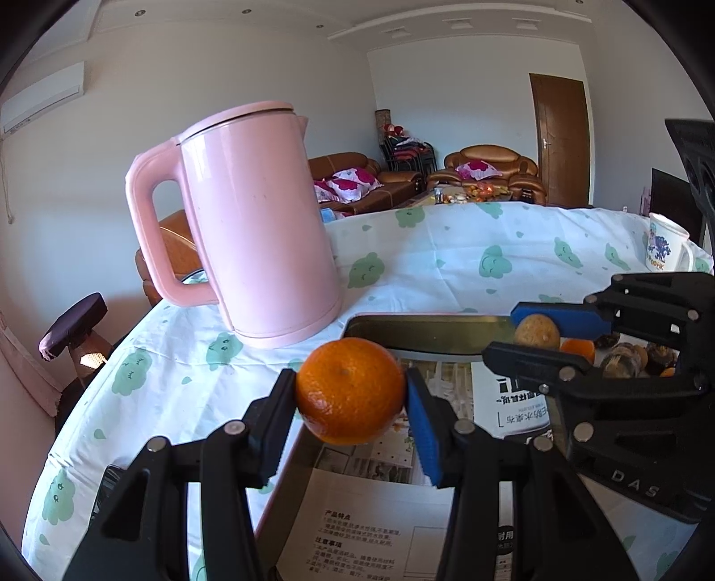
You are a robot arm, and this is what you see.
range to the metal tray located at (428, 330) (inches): 8.1
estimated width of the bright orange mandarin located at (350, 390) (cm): 4.4
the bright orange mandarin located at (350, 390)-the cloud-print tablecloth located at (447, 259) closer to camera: bright orange mandarin
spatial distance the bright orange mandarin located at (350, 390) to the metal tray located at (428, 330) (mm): 126
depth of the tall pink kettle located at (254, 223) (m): 0.218
